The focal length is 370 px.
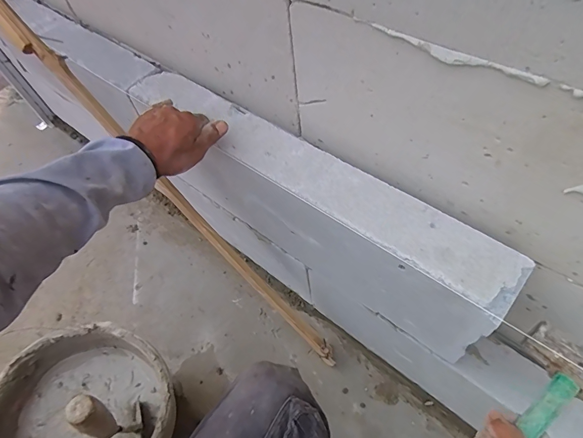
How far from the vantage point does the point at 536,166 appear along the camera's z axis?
326 millimetres

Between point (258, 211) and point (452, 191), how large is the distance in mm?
298

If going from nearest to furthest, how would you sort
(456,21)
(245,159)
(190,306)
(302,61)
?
1. (456,21)
2. (302,61)
3. (245,159)
4. (190,306)

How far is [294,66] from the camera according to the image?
1.446 feet

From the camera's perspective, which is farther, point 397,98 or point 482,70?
point 397,98

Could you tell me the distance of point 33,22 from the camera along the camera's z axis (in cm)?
78.5

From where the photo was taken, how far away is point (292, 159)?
47.5 cm

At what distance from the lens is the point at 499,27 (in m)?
0.27

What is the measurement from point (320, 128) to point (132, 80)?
329 millimetres

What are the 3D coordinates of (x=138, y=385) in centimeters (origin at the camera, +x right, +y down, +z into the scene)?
(-25.6, 27.9, 61.8)

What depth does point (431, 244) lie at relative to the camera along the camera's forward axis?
0.39 m

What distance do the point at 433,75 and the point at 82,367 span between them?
0.70 metres

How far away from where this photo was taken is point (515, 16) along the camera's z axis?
25.5 centimetres

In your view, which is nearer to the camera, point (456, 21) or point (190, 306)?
point (456, 21)

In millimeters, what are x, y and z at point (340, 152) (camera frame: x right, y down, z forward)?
(66, -89, 500)

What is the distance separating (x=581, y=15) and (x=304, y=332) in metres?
0.59

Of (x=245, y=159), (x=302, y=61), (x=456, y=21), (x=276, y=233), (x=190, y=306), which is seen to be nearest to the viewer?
(x=456, y=21)

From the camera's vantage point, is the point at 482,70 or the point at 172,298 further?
the point at 172,298

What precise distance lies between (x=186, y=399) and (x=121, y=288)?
12.51 inches

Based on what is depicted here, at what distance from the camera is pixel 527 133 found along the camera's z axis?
310 millimetres

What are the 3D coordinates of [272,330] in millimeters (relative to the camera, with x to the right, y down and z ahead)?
(-42, 238, 788)

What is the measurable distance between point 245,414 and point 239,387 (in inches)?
1.91

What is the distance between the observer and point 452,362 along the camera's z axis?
1.613ft
